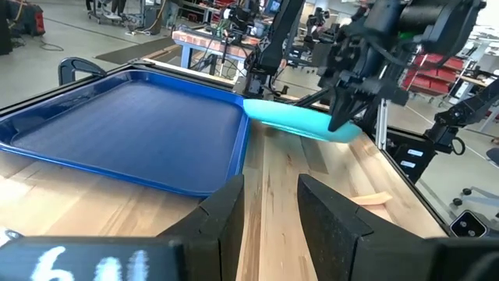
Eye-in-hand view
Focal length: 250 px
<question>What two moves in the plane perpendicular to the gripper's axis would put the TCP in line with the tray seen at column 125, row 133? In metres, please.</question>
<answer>Shift 0.233 m to the left and 0.081 m down.</answer>
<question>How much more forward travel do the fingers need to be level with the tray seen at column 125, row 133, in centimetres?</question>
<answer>32.4 cm from the fingertips.</answer>
